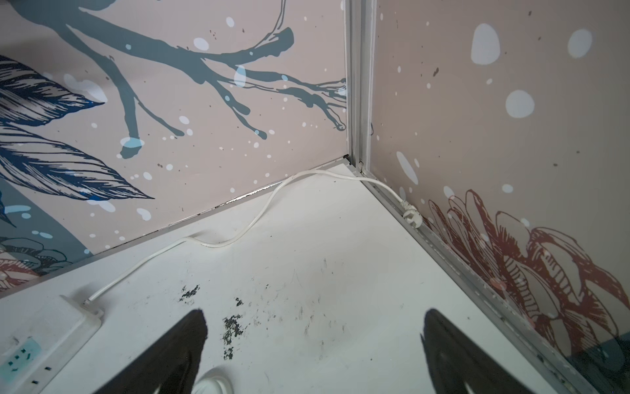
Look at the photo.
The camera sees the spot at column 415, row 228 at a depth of 397 millimeters.
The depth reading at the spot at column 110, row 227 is 411 millimeters.
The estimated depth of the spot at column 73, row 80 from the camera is 295 millimeters.
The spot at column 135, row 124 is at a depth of 347 millimeters.
